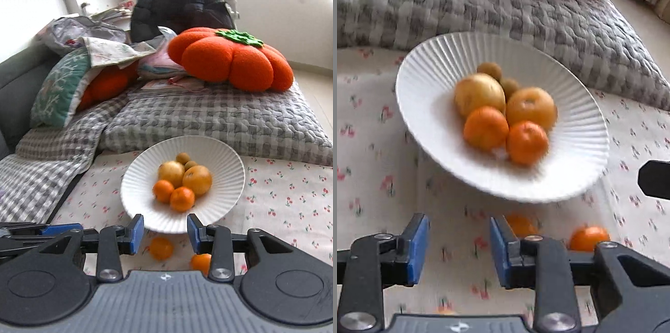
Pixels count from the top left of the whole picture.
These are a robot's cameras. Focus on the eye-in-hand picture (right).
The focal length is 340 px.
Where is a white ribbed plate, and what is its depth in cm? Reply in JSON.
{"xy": [424, 70], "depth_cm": 31.9}
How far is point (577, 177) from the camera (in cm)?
28.2
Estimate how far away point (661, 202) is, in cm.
34.7
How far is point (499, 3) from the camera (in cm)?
39.1
